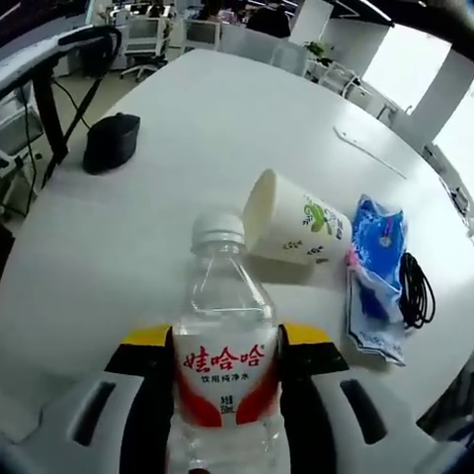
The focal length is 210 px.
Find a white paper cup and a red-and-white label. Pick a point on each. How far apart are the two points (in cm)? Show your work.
White paper cup: at (290, 224), depth ≈ 12.8 cm
Red-and-white label: at (226, 372), depth ≈ 7.4 cm
Gap across the image ≈ 7.6 cm
Depth gap = 12.8 − 7.4 = 5.4 cm
Distance = √(gap across the image² + depth gap²) = √(7.6² + 5.4²) = 9.3 cm
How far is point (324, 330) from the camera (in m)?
0.16
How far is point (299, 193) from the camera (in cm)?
13.9
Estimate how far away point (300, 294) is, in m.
0.17
